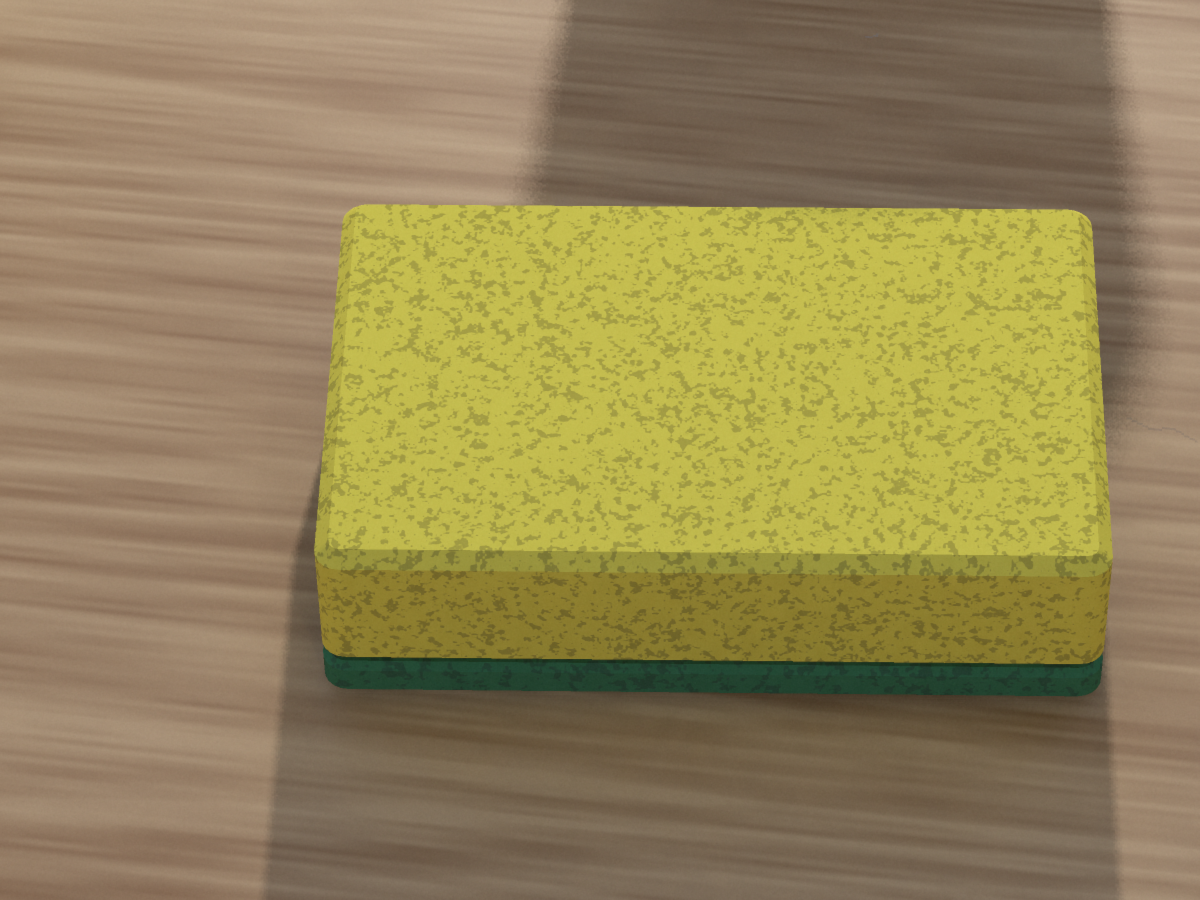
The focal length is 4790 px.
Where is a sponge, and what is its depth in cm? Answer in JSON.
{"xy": [715, 451], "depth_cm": 66.3}
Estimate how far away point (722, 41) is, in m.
0.762
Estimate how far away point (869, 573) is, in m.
0.650
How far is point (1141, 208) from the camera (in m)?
0.735
